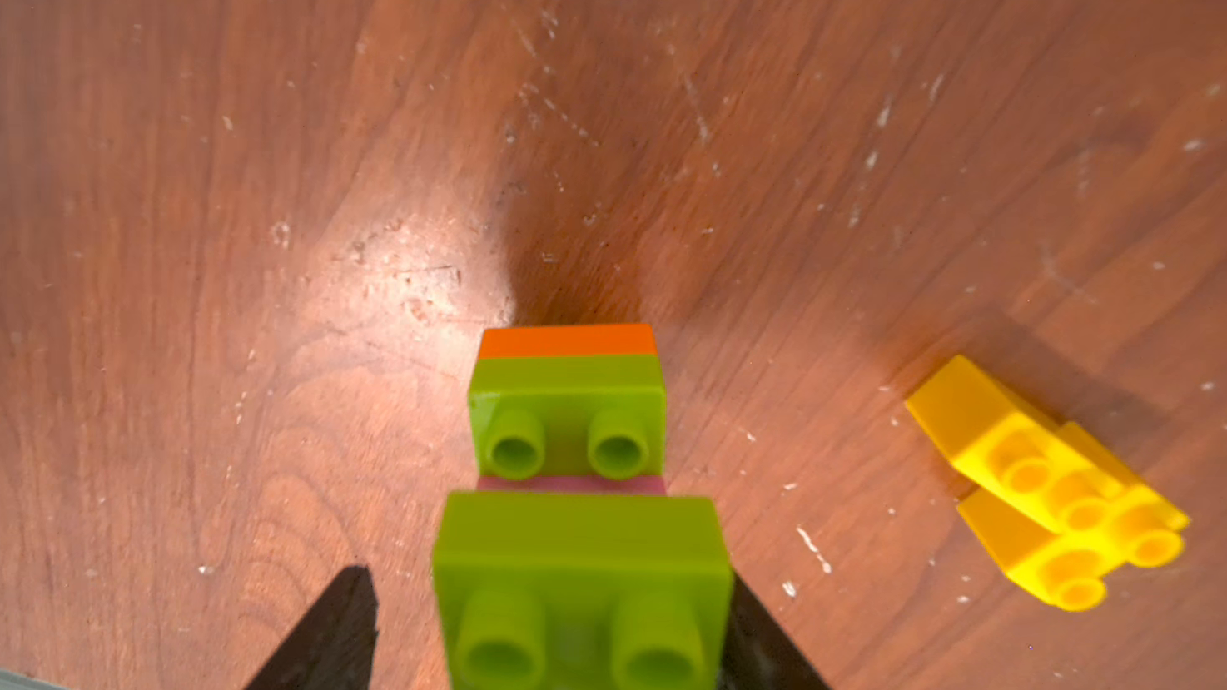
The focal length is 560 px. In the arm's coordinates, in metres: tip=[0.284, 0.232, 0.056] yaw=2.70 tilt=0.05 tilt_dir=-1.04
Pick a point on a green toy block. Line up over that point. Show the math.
Green toy block: at (563, 413)
Spot straight below the gripper: (544, 599)
Gap right in the image ≈ 0.002 m
Gap up in the image ≈ 0.025 m
Image right, in the arm's axes = (cos(yaw), sin(yaw)) = (cos(2.70), sin(2.70)) = (-0.904, 0.427)
Image up, in the arm's axes = (-sin(yaw), cos(yaw)) = (-0.427, -0.904)
Move = gap right * image right + gap up * image up = 0.002 * (-0.904, 0.427) + 0.025 * (-0.427, -0.904) = (-0.012, -0.022) m
Target = tip + move = (0.284, 0.232) + (-0.012, -0.022) = (0.272, 0.210) m
Length of the move = sqrt((-0.012)^2 + (-0.022)^2) = 0.025 m
Lined up before moving (within 0.02 m)? 0.025 >= 0.02, so no
